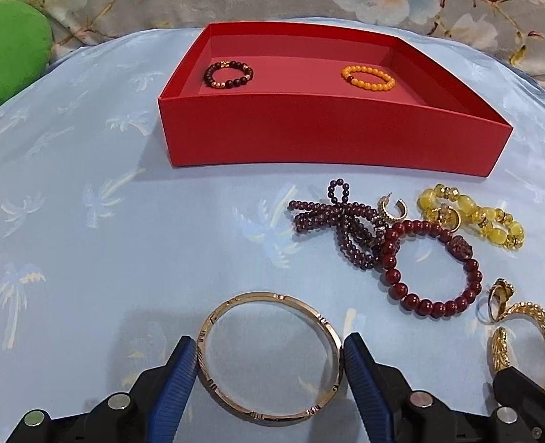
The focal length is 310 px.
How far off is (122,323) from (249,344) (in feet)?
0.193

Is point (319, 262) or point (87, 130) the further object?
point (87, 130)

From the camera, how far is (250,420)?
0.328ft

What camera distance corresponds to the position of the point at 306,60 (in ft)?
1.138

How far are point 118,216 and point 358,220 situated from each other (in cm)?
13.6

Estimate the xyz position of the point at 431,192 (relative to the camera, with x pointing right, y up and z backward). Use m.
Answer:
(0.099, 0.020, -0.175)

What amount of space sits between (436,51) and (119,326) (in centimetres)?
53.1

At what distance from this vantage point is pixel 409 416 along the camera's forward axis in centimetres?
6.3

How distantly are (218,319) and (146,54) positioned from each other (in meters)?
0.383

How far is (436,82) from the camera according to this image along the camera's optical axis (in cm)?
26.2

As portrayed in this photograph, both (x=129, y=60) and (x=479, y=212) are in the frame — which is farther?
(x=129, y=60)

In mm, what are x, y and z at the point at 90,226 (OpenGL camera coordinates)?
(-107, 0, -160)

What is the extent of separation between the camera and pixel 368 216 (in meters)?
0.161

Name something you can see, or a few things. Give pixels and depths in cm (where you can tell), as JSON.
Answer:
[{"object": "red box", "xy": [332, 138], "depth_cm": 18.0}, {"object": "thin rose-gold bangle", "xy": [308, 311]}, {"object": "dark bracelet", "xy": [227, 74]}, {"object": "orange bracelet", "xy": [368, 78]}]

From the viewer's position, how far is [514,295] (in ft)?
0.451

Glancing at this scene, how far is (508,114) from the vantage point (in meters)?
0.328

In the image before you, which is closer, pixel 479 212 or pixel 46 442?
pixel 46 442

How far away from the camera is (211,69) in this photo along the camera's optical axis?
0.987ft
